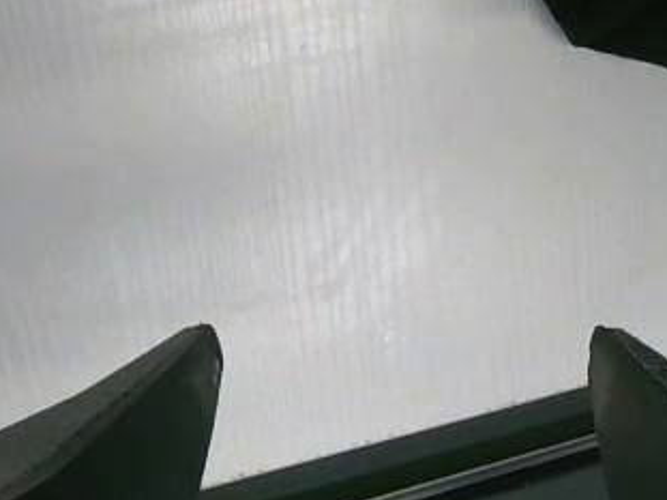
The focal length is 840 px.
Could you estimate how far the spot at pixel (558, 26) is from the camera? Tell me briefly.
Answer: Somewhere near 30.5 centimetres.
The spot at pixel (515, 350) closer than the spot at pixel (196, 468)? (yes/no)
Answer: no
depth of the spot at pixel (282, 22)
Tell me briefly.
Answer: It's roughly 27.7 centimetres from the lens.
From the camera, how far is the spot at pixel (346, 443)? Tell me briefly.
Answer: Close to 32.9 centimetres.
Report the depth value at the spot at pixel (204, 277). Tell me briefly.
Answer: It's 29.4 centimetres away.
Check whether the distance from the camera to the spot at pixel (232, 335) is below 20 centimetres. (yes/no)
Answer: no
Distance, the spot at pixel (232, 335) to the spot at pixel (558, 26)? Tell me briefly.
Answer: I get 16.4 centimetres.
